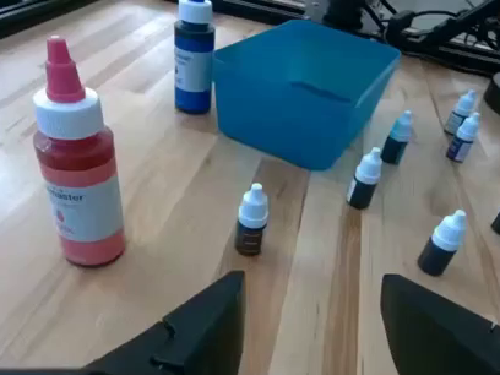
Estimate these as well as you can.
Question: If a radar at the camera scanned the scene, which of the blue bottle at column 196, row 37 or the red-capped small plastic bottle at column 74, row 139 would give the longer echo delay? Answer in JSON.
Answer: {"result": "the blue bottle"}

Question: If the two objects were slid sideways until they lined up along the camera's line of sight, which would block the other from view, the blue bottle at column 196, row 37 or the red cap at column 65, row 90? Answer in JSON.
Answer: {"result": "the red cap"}

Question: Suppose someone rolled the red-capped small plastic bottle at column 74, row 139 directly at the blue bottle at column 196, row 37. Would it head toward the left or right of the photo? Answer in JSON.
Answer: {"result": "right"}

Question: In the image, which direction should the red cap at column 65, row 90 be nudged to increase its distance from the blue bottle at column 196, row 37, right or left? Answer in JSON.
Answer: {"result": "left"}

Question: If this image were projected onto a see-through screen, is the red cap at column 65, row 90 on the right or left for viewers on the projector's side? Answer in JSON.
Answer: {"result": "left"}

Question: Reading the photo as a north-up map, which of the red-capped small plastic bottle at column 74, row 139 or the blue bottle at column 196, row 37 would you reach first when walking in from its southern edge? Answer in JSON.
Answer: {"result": "the red-capped small plastic bottle"}

